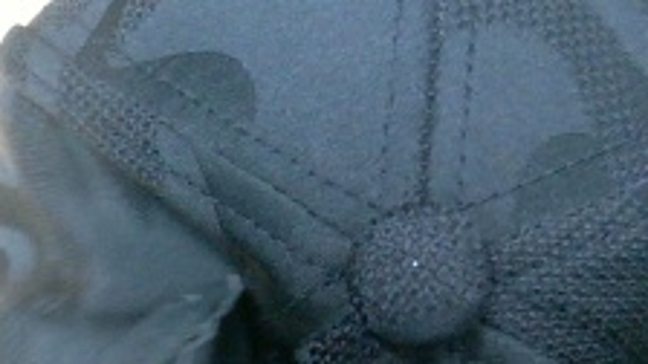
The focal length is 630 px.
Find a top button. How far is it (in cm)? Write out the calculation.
Pixel: (418, 275)
Endpoints: (420, 209), (420, 342)
Apparent size = 342 - 209 = 133 px
Actual size ≈ 1.6 cm
Depth = focal length · actual size / apparent size = 630 · 1.6 / 133 = 7.6 cm
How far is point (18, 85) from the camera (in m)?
0.09
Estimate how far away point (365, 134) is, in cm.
8.0
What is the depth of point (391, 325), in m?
0.08
